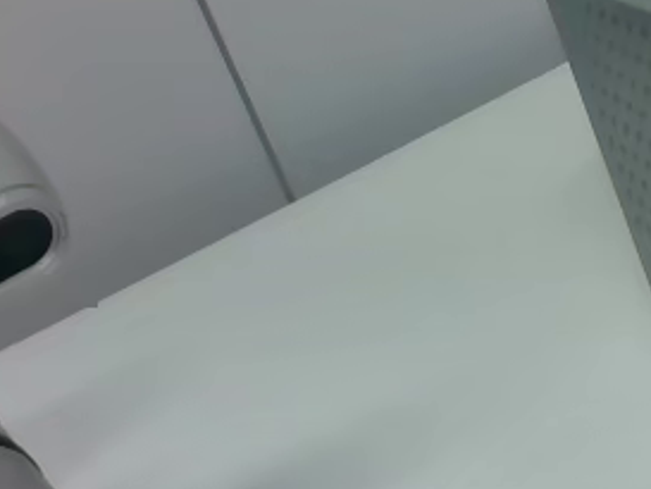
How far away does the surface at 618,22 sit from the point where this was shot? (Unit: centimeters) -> 41.7
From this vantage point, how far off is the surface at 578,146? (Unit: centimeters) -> 73.0
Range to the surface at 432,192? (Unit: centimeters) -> 75.6
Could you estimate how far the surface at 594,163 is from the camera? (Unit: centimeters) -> 70.4
